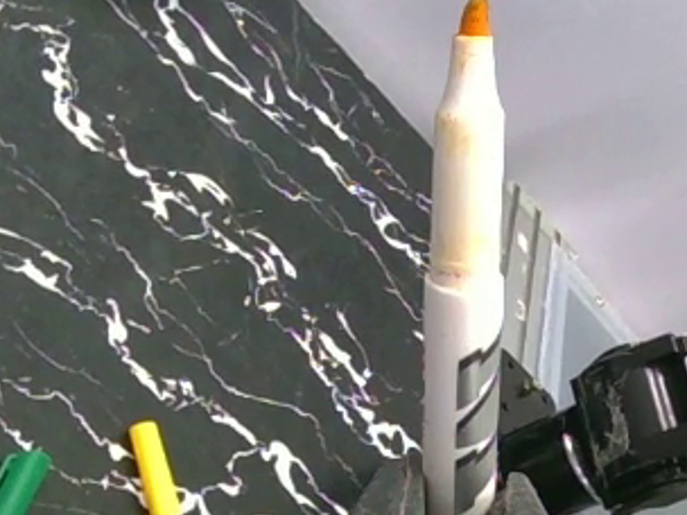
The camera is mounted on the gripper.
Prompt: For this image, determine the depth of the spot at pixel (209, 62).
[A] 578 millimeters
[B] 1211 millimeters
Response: [A] 578 millimeters

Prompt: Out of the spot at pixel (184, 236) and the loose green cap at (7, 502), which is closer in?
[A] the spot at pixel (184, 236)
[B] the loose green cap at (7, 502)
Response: [B] the loose green cap at (7, 502)

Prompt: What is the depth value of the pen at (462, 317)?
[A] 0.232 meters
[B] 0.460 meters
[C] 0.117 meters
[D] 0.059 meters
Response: [C] 0.117 meters

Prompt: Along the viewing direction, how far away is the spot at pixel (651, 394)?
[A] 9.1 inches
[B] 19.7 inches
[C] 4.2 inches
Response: [B] 19.7 inches

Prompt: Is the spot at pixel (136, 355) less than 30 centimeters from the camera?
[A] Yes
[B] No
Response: [B] No

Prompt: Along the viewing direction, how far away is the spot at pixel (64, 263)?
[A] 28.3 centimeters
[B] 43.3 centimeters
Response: [B] 43.3 centimeters

